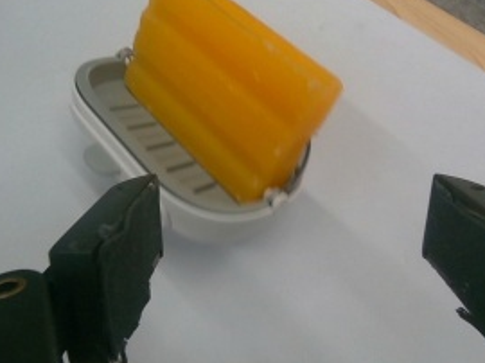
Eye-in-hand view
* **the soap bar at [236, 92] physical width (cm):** 6.9
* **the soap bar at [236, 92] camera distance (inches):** 7.2
